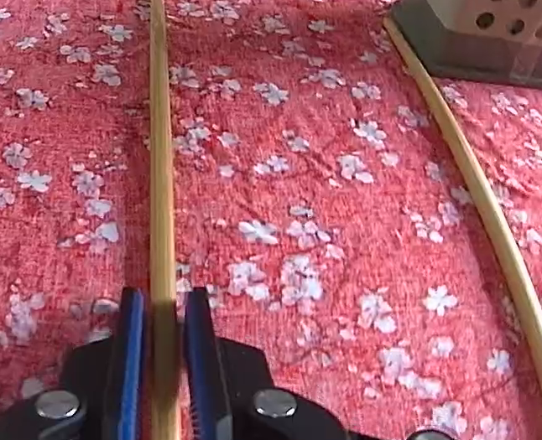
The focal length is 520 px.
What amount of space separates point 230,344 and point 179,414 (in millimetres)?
29

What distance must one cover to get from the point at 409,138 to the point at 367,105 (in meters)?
0.021

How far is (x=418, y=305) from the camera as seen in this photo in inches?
5.73

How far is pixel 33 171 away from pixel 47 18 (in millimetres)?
87

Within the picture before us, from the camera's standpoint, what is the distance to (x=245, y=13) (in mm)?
215

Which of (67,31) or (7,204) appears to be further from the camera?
(67,31)

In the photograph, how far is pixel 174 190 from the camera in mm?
152

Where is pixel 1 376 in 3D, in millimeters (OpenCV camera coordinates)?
(-64, 40, 109)

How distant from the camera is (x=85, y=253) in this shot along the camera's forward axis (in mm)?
134

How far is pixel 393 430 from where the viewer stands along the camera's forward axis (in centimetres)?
12.3

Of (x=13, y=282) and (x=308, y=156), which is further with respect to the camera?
(x=308, y=156)

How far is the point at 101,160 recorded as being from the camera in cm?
15.4

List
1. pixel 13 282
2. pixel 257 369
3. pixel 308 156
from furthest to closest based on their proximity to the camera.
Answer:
1. pixel 308 156
2. pixel 13 282
3. pixel 257 369

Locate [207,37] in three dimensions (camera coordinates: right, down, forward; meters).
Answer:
(-0.024, -0.074, 0.200)

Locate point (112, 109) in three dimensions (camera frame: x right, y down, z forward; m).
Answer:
(-0.054, -0.038, 0.167)

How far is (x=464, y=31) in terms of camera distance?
0.199 metres

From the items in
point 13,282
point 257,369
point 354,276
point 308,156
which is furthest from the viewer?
point 308,156

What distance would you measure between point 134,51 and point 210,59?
0.097 feet

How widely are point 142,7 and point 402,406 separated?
0.606 feet

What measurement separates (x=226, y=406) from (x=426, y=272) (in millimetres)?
93

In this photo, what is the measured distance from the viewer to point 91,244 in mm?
136

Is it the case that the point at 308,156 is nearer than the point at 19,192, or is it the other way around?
the point at 19,192

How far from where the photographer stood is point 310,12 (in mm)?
224
